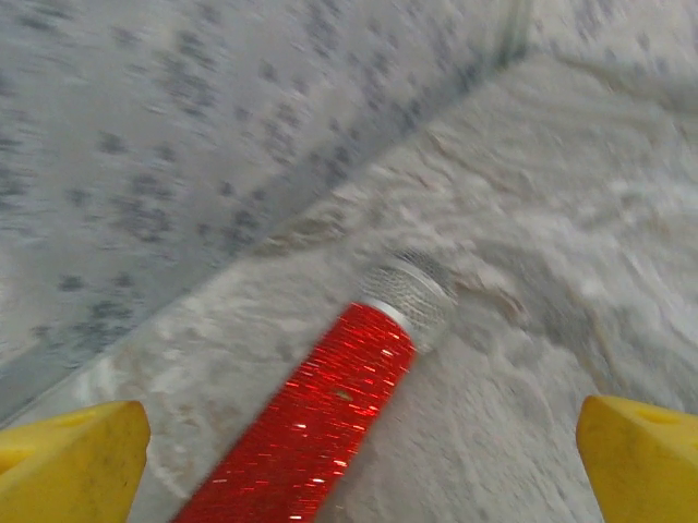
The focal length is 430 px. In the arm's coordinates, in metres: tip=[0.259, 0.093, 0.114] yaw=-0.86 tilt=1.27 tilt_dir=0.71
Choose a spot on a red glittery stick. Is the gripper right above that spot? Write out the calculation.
Red glittery stick: at (326, 415)
Spot straight below the gripper: below the picture
Gap right in the picture ~ -0.013 m
Gap up in the picture ~ 0.034 m
Picture right, in the arm's axes = (cos(yaw), sin(yaw)) = (cos(-0.86), sin(-0.86)) = (0.652, -0.758)
Picture up, in the arm's axes = (-sin(yaw), cos(yaw)) = (0.758, 0.652)
Move = gap right * picture right + gap up * picture up = -0.013 * (0.652, -0.758) + 0.034 * (0.758, 0.652) = (0.017, 0.032) m
Goal = tip + move = (0.259, 0.093) + (0.017, 0.032) = (0.276, 0.125) m
Distance to move = sqrt(0.017**2 + 0.032**2) = 0.036 m
Lined up (within 0.02 m)? 0.036 >= 0.02, so no
